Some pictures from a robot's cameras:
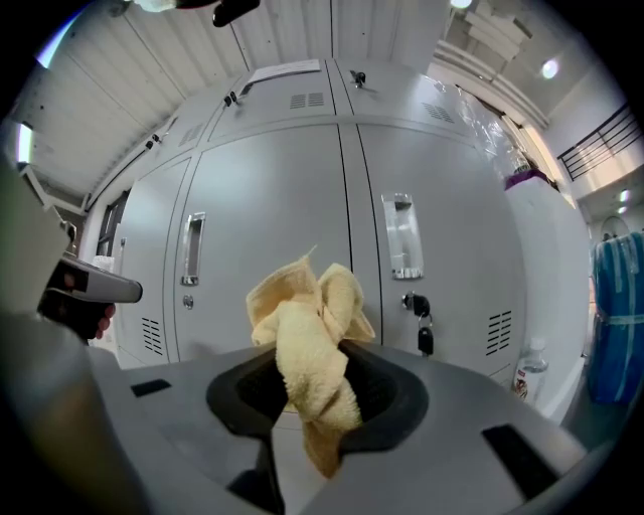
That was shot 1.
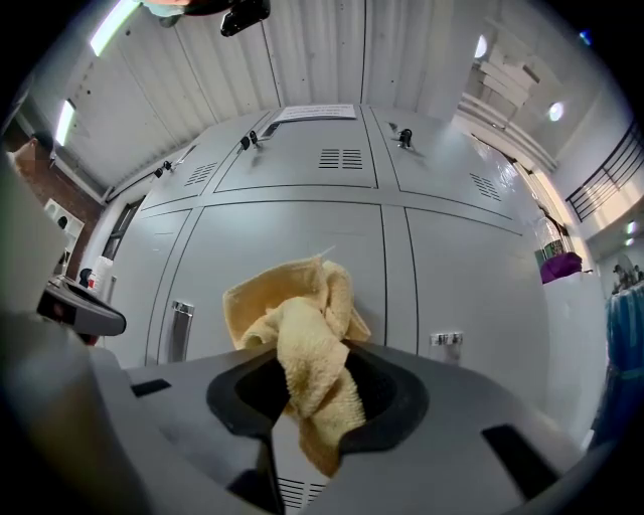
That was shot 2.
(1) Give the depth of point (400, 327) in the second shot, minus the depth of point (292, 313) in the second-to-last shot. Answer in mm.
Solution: 23
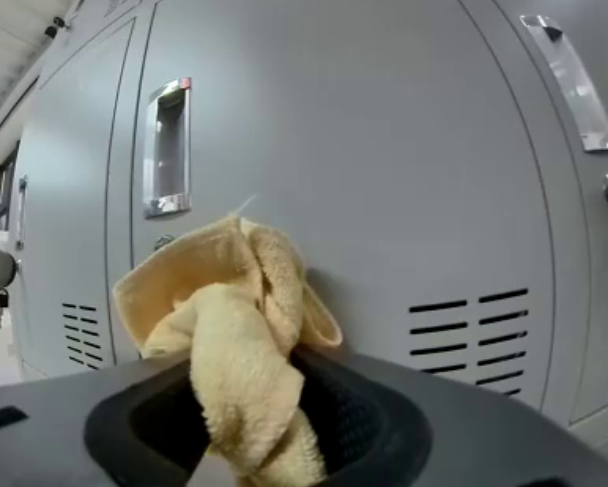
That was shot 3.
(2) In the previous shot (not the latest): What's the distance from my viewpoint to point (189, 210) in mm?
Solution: 201
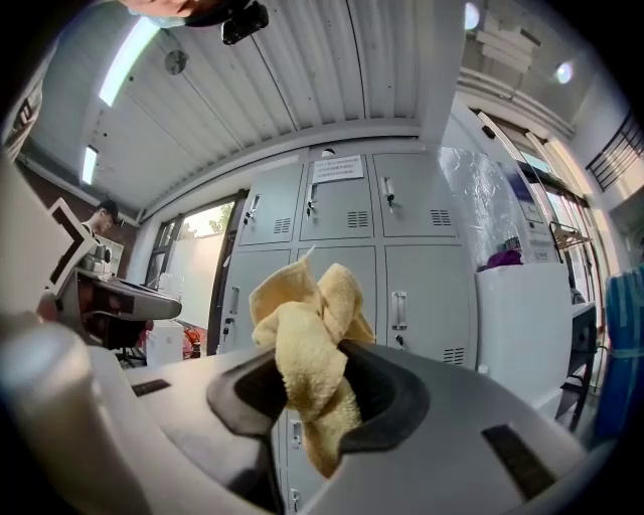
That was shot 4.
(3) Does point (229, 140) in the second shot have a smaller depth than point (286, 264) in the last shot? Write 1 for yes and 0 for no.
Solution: 1
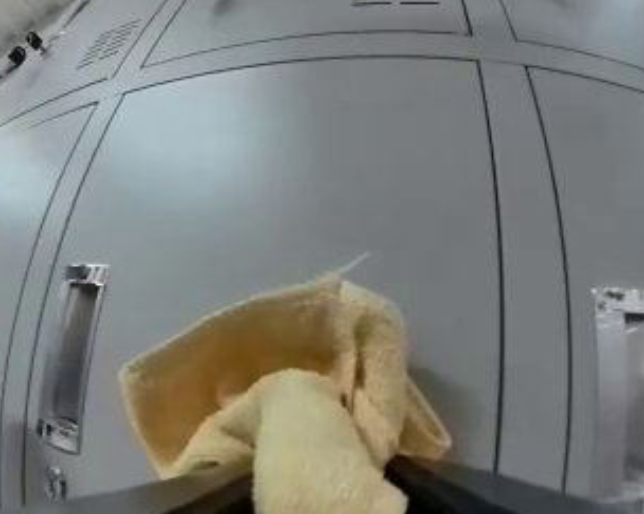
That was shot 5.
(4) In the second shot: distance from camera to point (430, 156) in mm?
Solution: 218
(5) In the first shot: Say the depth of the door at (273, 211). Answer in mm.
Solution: 179
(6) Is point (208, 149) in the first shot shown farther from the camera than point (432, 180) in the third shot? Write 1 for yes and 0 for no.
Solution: 1
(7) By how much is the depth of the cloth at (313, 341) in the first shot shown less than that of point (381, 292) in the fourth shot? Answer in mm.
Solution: 334
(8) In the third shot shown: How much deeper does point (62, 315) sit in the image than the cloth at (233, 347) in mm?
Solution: 77
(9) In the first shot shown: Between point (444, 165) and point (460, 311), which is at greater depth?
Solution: point (444, 165)
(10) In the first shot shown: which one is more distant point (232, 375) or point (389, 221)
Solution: point (389, 221)
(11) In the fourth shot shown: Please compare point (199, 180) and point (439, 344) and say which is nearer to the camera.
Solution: point (439, 344)
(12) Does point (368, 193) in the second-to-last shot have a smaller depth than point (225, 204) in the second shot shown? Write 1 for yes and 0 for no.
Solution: 0
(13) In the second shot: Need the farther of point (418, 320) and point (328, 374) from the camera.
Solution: point (418, 320)
